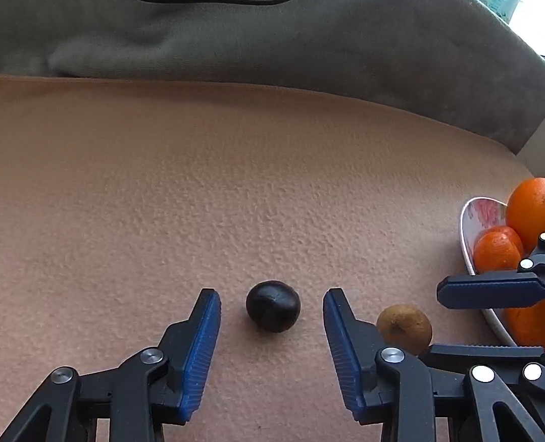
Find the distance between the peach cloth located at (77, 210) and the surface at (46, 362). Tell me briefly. 8.6 centimetres or so.
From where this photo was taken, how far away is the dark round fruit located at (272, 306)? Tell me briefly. Somewhere near 12.9 centimetres.
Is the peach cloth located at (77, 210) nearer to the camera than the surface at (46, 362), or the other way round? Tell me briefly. Pretty sure it's the surface at (46, 362).
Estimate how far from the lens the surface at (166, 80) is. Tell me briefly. 23.9 centimetres or so.
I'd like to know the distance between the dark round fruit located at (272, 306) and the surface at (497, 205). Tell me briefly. They're about 23.1 centimetres apart.
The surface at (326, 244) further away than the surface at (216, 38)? No
